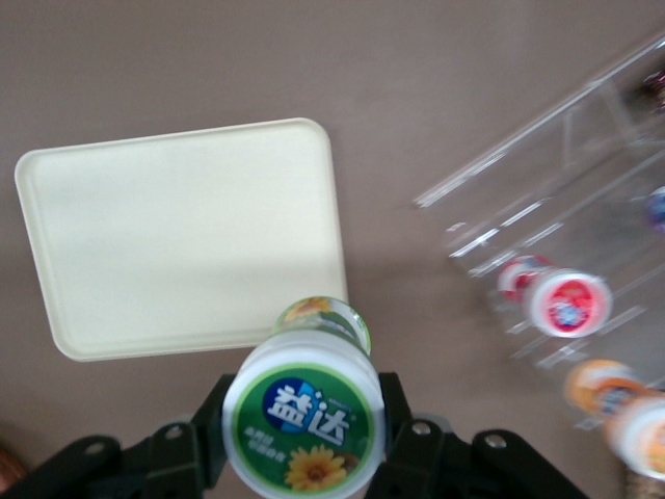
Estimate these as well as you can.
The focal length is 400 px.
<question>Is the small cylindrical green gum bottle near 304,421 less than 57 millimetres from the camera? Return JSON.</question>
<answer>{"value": false}</answer>
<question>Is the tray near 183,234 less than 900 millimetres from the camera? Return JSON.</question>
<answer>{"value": true}</answer>
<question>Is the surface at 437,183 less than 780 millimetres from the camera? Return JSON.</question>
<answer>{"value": true}</answer>
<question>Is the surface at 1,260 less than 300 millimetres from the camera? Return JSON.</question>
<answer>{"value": false}</answer>
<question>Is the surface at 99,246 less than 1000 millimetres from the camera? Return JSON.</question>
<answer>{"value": true}</answer>
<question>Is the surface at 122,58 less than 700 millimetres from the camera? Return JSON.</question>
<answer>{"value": true}</answer>
